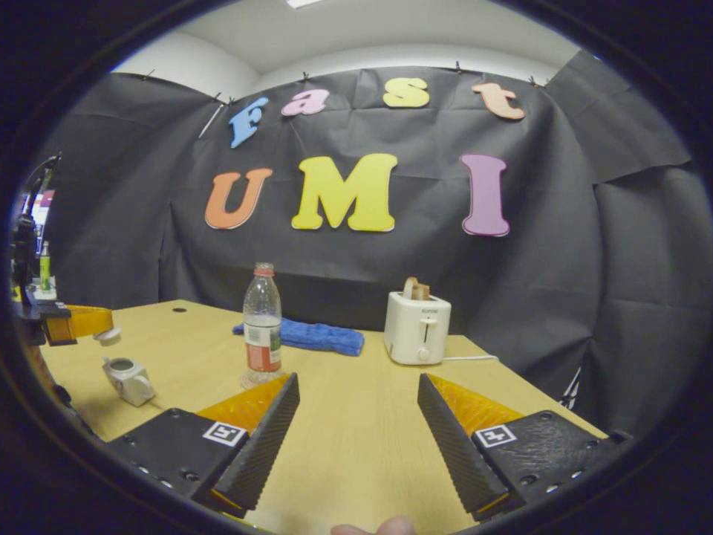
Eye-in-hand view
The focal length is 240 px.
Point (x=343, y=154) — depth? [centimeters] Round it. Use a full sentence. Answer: The estimated depth of point (x=343, y=154) from the camera is 78 cm.
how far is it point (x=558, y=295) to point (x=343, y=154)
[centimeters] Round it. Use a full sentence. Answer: The segment joining point (x=558, y=295) and point (x=343, y=154) has a length of 92 cm.
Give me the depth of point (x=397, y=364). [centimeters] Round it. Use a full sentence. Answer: Relative to the camera, point (x=397, y=364) sits at a depth of 50 cm.
